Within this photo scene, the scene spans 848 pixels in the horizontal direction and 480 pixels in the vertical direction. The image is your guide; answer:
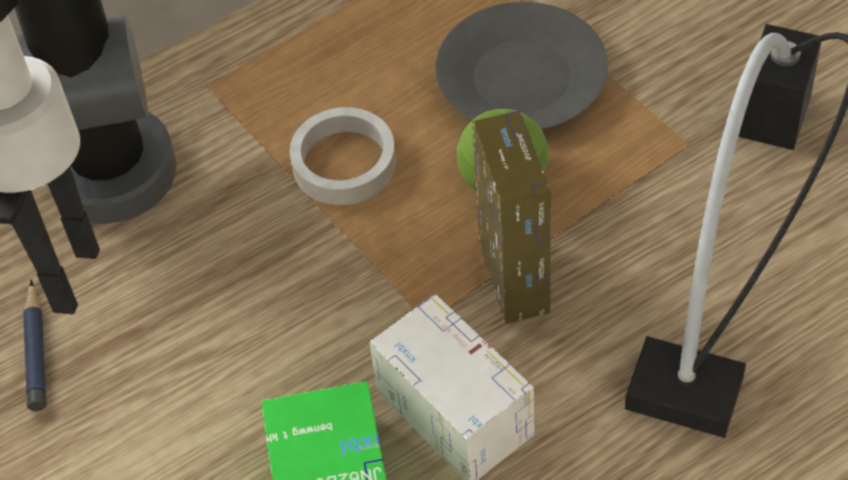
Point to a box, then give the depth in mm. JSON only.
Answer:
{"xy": [453, 388], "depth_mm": 1312}

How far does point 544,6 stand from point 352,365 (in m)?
0.426

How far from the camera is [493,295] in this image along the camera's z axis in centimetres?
145.4

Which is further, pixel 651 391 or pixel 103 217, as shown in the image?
pixel 103 217

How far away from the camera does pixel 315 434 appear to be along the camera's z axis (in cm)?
131.8

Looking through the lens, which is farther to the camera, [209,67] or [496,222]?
[209,67]

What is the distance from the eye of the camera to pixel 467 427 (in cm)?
129.1

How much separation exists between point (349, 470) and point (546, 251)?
9.44 inches

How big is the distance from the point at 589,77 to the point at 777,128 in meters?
0.183

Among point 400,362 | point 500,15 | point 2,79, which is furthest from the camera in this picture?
point 500,15

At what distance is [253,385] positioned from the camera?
1.416 metres

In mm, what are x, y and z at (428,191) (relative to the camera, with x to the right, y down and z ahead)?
(4, -44, 1523)

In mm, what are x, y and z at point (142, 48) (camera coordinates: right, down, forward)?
(-338, -230, 2012)

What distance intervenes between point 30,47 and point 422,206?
1.215ft

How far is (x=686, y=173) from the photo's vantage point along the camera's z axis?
151.9 centimetres

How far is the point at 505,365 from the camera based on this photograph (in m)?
1.322

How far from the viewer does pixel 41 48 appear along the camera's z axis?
1386 millimetres

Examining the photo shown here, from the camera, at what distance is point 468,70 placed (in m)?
1.597
